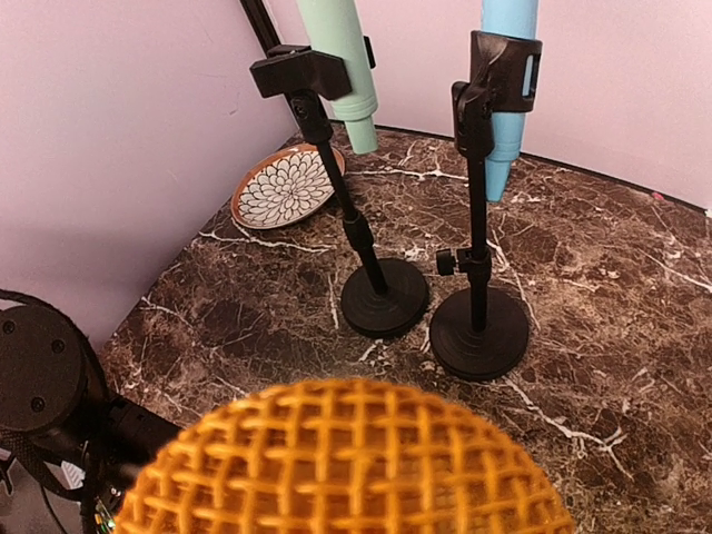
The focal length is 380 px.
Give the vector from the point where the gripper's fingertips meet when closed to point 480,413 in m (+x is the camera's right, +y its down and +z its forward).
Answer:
(0.136, 0.095, 0.258)

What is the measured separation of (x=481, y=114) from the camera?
18.8cm

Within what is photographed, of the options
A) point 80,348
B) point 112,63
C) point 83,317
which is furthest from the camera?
point 83,317

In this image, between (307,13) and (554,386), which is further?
(554,386)

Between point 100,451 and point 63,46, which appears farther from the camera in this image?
point 63,46

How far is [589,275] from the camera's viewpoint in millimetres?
398

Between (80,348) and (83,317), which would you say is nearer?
(80,348)

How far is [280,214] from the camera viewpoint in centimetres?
61.5

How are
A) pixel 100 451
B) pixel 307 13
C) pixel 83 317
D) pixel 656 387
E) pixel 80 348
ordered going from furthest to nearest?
1. pixel 83 317
2. pixel 656 387
3. pixel 307 13
4. pixel 100 451
5. pixel 80 348

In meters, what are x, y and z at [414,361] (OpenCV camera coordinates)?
(0.076, 0.103, 0.409)

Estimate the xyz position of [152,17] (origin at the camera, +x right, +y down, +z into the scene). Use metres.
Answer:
(-0.329, -0.428, 0.497)

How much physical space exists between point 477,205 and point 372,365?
0.240 m

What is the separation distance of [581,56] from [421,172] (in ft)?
1.012

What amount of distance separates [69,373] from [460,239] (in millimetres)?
458

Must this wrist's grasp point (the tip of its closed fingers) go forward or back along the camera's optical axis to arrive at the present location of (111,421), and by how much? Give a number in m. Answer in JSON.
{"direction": "forward", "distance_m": 0.079}

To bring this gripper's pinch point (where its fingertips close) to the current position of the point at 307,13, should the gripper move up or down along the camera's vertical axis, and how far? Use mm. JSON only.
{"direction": "up", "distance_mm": 197}

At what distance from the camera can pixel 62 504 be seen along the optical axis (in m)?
0.372

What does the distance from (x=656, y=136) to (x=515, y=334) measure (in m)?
0.358

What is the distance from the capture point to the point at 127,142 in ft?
1.817

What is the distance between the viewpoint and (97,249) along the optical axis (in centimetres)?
56.6

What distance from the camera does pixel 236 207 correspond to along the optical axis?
63.0 centimetres

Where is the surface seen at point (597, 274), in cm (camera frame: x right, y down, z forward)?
(30.7, 0.8, 39.5)

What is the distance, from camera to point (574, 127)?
0.474 metres

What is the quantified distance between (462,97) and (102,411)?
0.252 metres

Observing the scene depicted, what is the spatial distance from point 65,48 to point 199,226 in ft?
1.428

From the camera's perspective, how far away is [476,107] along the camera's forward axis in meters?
0.184

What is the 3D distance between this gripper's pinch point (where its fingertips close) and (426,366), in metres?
0.326
